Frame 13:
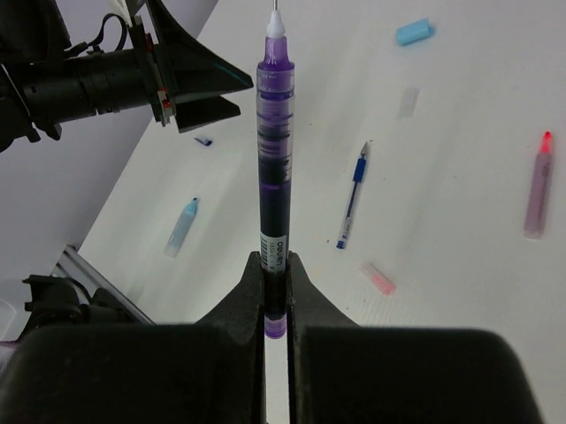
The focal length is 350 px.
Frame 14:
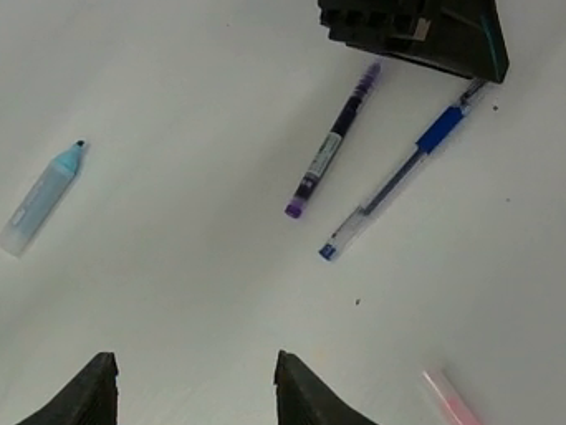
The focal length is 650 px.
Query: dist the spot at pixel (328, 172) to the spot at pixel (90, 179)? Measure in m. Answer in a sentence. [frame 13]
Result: The Euclidean distance from the spot at pixel (328, 172) to the spot at pixel (90, 179) measures 0.580 m.
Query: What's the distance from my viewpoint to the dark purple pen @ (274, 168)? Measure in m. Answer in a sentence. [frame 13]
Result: The z-distance from the camera to the dark purple pen @ (274, 168) is 0.095 m.
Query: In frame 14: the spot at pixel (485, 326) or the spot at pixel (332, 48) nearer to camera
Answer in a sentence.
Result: Of the spot at pixel (485, 326) and the spot at pixel (332, 48), the shallower in depth is the spot at pixel (485, 326).
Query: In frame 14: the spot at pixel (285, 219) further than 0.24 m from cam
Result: Yep
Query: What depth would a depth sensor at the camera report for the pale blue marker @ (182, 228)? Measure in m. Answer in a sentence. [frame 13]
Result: In camera coordinates, the pale blue marker @ (182, 228) has a depth of 0.553 m.
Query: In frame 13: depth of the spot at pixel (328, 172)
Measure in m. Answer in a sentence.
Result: The spot at pixel (328, 172) lies at roughly 0.446 m from the camera.
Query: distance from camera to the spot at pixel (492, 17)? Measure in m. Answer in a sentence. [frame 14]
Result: The distance between the lens and the spot at pixel (492, 17) is 0.364 m.
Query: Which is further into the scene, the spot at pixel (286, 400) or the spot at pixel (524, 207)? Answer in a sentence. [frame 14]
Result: Between the spot at pixel (286, 400) and the spot at pixel (524, 207), the greater distance from the camera belongs to the spot at pixel (524, 207).
